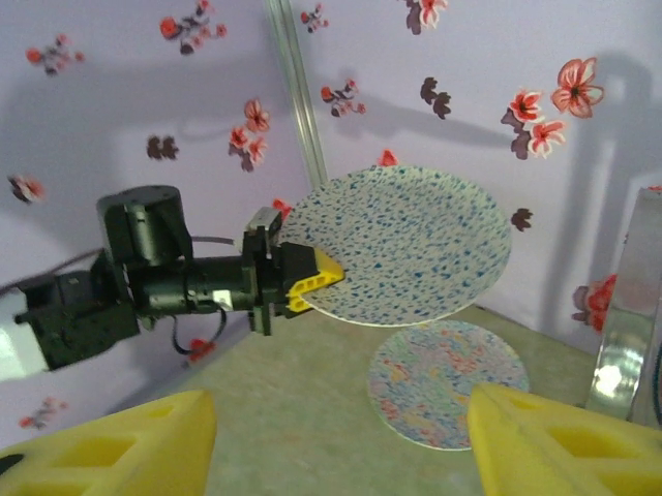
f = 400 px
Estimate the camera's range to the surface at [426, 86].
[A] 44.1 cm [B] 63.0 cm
B
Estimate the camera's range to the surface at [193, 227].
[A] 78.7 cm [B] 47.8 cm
A
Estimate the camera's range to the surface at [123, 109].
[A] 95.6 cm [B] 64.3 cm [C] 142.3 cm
B
